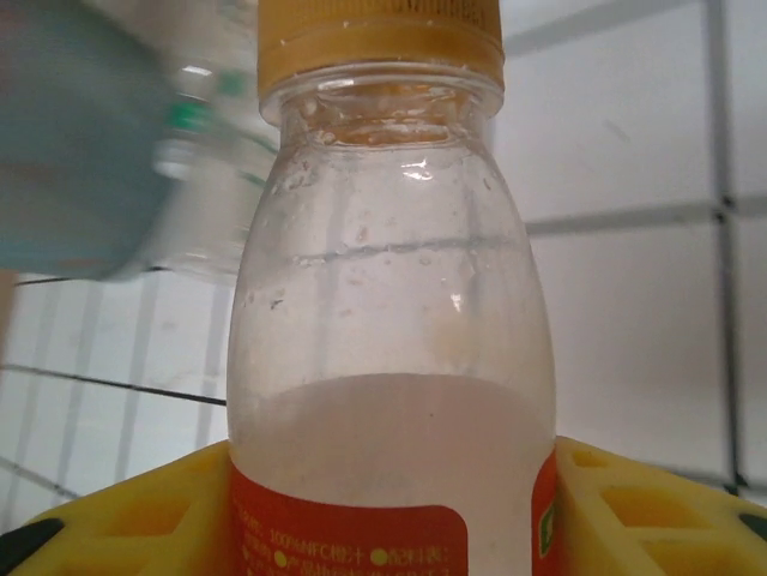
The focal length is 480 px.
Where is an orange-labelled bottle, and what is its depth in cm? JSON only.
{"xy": [390, 360], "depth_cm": 6.4}
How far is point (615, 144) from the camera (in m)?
0.20
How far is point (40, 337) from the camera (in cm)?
50.9
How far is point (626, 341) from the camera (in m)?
0.19
